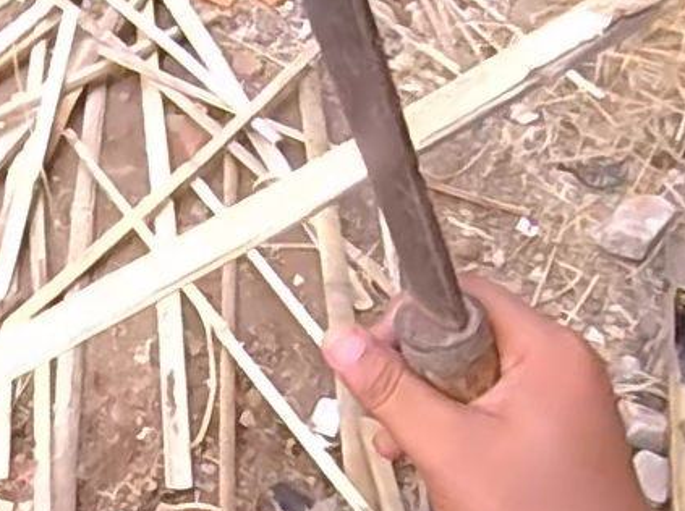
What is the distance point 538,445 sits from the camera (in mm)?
319

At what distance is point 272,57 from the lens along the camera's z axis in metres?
1.406

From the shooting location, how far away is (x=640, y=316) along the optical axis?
47.04 inches

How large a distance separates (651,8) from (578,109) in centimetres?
108.8

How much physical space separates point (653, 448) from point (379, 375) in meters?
0.816

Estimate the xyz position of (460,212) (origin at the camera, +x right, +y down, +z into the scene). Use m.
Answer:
(0.155, -0.059, 1.290)

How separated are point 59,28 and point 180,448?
64.2 cm

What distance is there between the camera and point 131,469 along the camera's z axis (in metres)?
0.912

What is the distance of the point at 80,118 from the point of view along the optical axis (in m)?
1.189

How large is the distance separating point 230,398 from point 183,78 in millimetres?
546

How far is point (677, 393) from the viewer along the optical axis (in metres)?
1.093

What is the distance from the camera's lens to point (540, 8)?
1.532m

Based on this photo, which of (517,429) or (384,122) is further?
(517,429)

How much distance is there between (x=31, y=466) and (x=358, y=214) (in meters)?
0.558

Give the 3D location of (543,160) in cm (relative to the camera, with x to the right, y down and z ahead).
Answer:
(28.3, -13.8, 139.1)

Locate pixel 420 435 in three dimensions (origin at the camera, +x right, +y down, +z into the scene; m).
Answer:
(0.026, 0.063, 0.325)

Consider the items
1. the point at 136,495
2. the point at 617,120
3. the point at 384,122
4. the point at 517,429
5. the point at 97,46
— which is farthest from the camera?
the point at 617,120

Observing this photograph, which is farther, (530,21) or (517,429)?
(530,21)

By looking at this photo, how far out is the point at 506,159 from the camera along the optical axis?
4.510 feet

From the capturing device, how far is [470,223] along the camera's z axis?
127.8 cm

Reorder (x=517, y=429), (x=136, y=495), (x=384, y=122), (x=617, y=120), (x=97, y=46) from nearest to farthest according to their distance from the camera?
1. (x=384, y=122)
2. (x=517, y=429)
3. (x=136, y=495)
4. (x=97, y=46)
5. (x=617, y=120)

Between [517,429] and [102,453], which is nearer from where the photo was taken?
[517,429]

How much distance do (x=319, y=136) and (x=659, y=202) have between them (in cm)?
45.2
